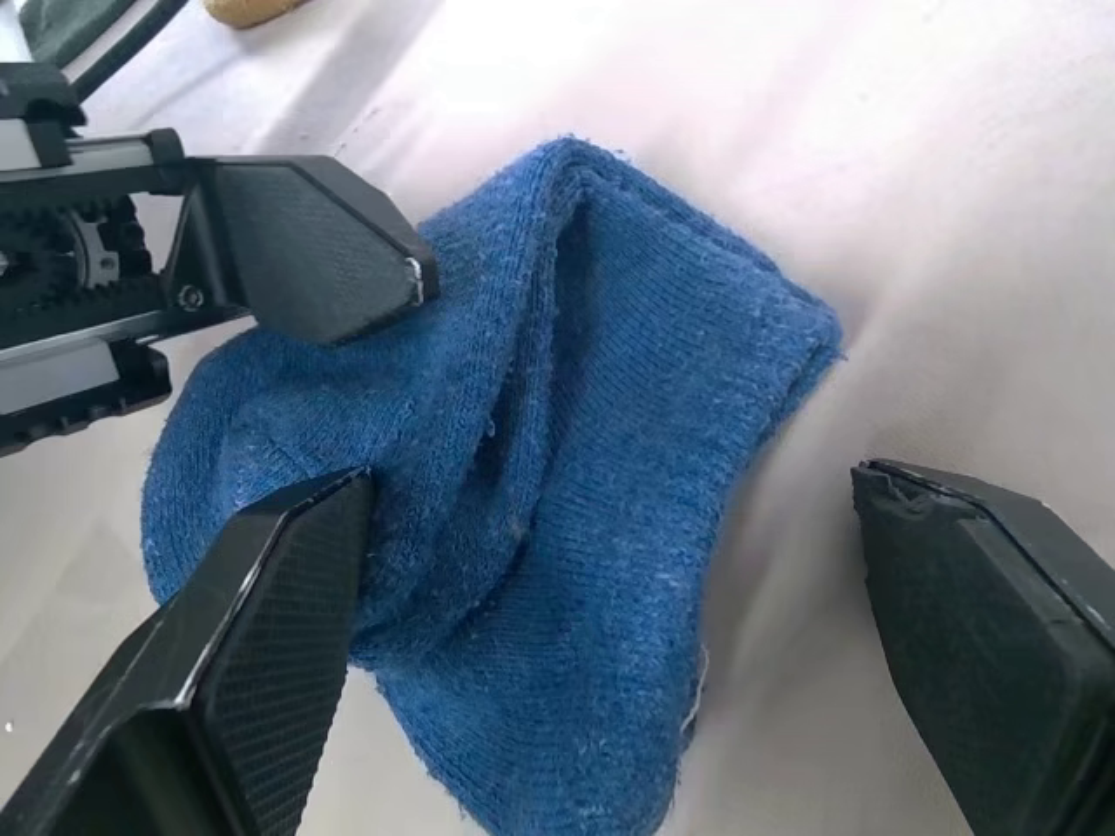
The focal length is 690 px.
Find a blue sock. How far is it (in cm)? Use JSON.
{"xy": [560, 490], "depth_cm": 10.3}
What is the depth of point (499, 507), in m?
0.103
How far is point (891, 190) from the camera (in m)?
0.109
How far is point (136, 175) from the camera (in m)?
0.124
